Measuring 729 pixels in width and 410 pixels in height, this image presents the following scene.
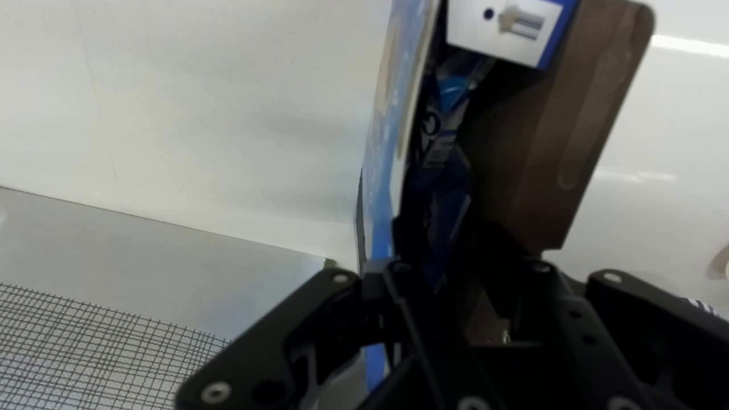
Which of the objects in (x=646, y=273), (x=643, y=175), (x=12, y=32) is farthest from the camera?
(x=646, y=273)

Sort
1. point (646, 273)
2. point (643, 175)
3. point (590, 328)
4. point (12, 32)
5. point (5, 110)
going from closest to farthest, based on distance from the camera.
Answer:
point (590, 328) < point (12, 32) < point (5, 110) < point (643, 175) < point (646, 273)

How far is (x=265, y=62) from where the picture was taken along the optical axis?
25.6 centimetres

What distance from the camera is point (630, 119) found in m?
0.28

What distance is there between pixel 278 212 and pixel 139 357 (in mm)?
131

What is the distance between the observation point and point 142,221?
314mm

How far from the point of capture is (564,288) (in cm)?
11.5

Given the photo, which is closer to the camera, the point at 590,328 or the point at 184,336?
the point at 590,328

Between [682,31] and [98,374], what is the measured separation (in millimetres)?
386

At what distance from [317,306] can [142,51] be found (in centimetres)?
22.3

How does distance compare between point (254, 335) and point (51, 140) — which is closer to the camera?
point (254, 335)

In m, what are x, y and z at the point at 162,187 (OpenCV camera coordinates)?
(-0.149, -0.014, 0.304)

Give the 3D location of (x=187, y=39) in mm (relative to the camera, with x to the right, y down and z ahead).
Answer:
(-107, -99, 247)

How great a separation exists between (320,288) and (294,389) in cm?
3.2

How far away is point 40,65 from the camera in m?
0.25

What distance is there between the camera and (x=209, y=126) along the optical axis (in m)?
0.28

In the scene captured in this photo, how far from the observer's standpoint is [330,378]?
115 mm

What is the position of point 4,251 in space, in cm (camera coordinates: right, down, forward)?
(-21.3, 2.7, 24.6)

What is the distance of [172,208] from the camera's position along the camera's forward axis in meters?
0.31

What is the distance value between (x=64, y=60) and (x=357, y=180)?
0.642 ft

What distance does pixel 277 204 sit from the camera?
31.4 cm

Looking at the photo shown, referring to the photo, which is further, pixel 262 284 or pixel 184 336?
pixel 262 284

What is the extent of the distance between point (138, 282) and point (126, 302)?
0.02m
